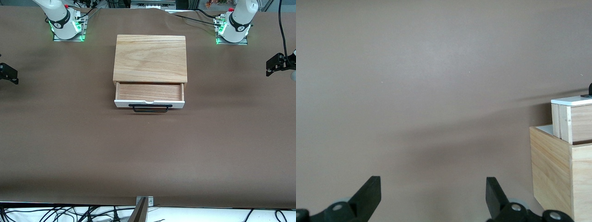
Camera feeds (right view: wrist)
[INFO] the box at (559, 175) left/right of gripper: Right.
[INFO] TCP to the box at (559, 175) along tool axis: 26.9 cm.
